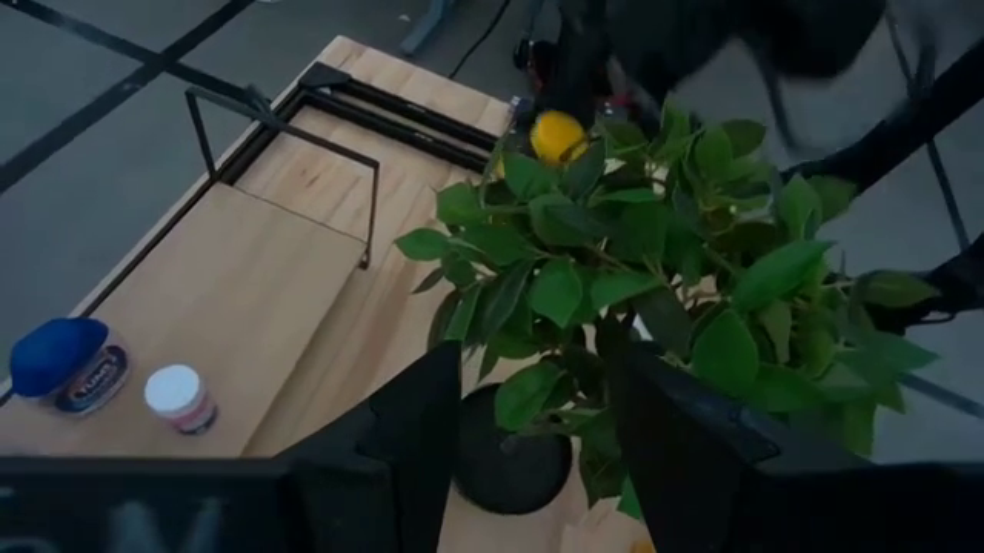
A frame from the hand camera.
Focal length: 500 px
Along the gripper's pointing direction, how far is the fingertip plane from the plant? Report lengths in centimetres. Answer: 12.3
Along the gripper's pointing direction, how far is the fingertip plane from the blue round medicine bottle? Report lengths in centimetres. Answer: 23.7
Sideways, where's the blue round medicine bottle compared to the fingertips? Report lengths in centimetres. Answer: left: 33.8
